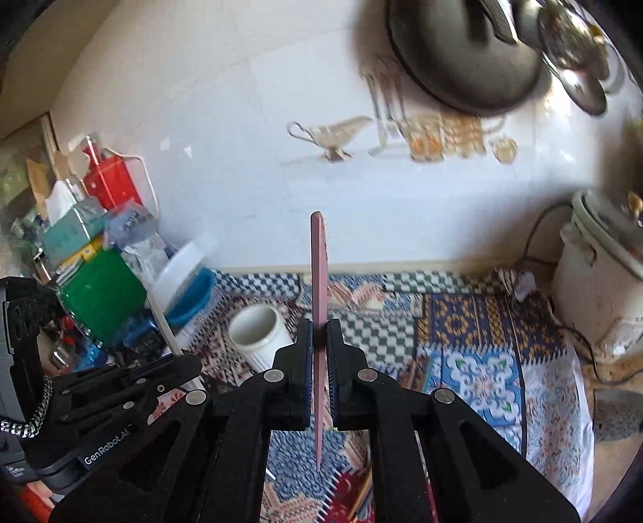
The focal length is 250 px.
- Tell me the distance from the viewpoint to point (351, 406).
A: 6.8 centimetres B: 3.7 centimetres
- A
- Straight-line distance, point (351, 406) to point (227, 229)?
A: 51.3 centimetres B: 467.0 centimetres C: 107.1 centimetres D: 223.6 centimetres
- A
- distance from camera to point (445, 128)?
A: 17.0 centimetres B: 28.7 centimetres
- B
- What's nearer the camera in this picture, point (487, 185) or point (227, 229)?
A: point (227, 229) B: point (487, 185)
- B
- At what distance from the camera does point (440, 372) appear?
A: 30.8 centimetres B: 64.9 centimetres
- A
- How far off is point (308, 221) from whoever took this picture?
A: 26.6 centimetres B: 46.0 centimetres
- B
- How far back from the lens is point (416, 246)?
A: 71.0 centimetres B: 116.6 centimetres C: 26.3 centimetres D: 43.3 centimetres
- D
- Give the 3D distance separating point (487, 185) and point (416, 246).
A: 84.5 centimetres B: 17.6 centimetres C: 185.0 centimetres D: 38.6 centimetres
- B
